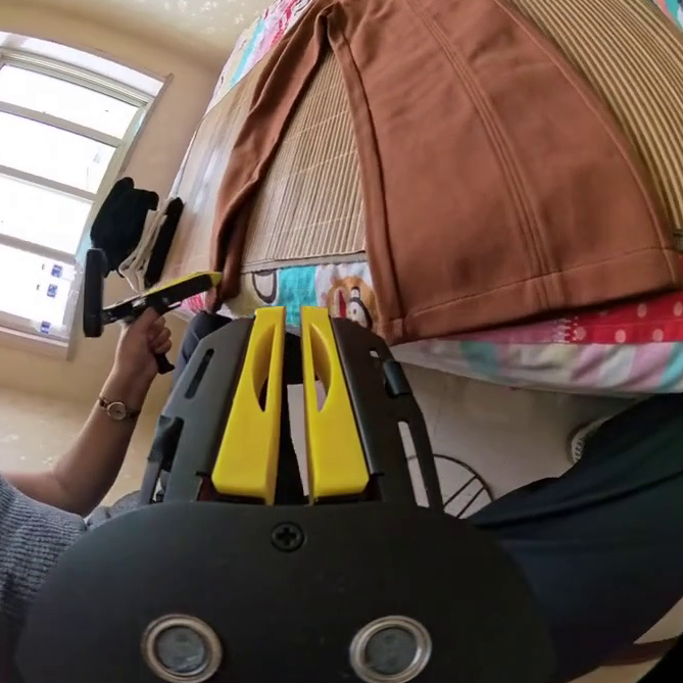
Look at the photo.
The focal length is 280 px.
<question>Could you check if the surface at (295, 264) is closer to the camera than 60 centimeters? Write 1 for yes and 0 for no.</question>
<answer>1</answer>
<question>In this picture, how far from the camera is the surface at (227, 136) (centimetres)? Number only.</question>
<answer>67.2</answer>
<question>How far is the surface at (456, 117) from where the picture was taken (centimetres)? Number only.</question>
<answer>20.5</answer>
<question>Tell me if the surface at (251, 296) is beyond 18 centimeters from the camera. Write 1 for yes and 0 for no.</question>
<answer>1</answer>
